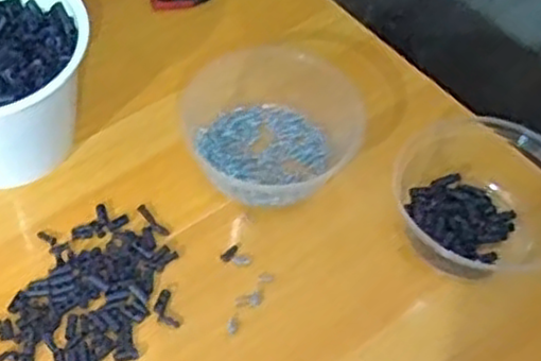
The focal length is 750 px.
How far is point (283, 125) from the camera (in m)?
0.58
